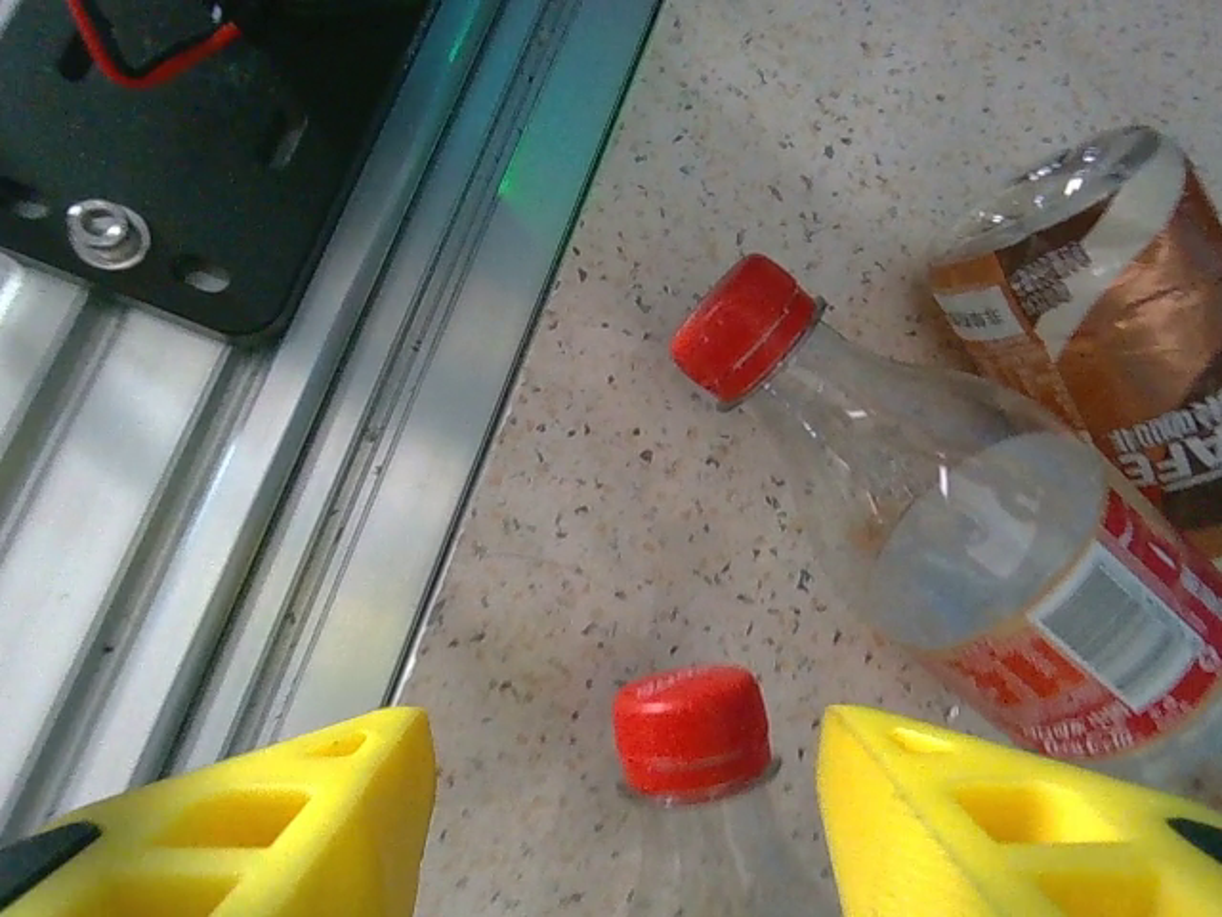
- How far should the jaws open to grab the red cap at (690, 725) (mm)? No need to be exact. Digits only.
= 29
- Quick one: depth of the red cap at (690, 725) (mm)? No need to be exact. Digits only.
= 136
